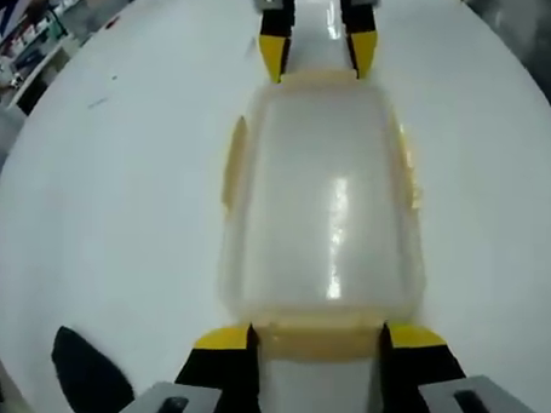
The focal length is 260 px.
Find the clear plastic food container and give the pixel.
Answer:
(321, 206)

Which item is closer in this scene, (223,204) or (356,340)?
(356,340)

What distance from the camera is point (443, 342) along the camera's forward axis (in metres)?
0.070

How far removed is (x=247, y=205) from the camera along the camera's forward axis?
16.0cm

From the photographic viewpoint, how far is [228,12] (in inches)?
12.83

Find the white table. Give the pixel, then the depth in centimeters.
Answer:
(107, 217), 18.9 centimeters

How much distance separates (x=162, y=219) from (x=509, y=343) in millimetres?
241

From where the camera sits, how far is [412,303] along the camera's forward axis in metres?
0.115

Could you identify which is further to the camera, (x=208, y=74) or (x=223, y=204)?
(x=208, y=74)

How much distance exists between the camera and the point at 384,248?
0.131 meters

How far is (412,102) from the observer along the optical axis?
171 millimetres

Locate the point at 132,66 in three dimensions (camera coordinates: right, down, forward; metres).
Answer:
(-0.238, -0.216, 0.318)

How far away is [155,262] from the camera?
160mm

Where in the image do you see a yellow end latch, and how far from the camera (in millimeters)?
[317,338], 109 millimeters

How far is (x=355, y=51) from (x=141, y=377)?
279mm

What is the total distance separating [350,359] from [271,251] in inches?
2.87

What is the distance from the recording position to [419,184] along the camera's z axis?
0.466ft

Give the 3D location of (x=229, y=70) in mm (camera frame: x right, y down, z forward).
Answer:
(-51, -136, 233)

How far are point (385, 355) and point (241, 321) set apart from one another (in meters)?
0.080

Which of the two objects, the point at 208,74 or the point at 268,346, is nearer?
the point at 268,346
